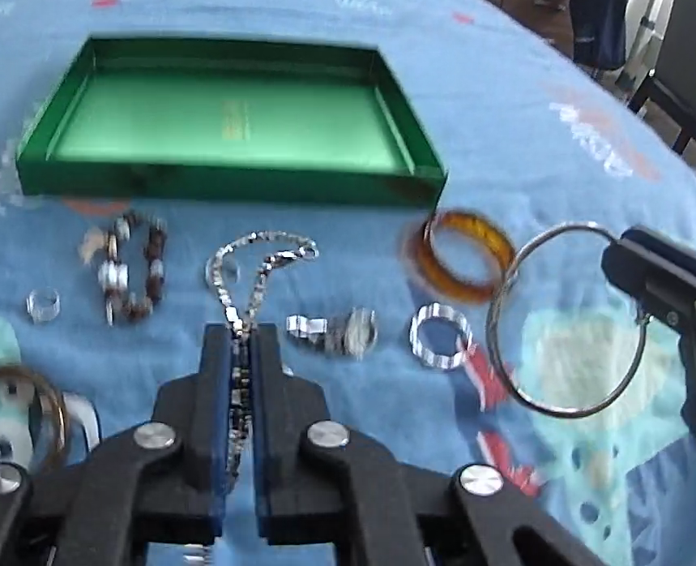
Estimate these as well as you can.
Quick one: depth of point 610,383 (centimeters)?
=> 29.4
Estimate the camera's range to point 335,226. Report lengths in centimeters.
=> 33.1
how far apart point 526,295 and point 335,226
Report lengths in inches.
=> 5.5
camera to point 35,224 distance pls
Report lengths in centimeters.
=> 27.5
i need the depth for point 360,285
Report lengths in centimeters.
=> 30.4
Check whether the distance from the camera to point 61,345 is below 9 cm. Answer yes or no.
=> no
